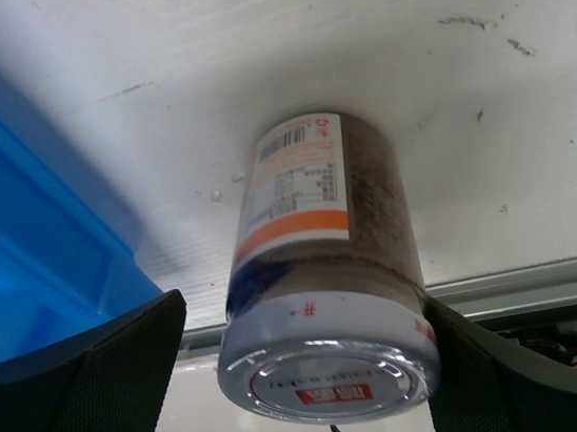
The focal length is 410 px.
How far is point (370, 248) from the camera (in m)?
0.11
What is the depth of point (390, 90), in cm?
14.8
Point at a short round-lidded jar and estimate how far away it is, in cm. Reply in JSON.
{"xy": [329, 343], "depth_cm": 9.4}
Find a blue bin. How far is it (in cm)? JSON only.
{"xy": [57, 274], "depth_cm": 14.3}
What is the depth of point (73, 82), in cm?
14.4
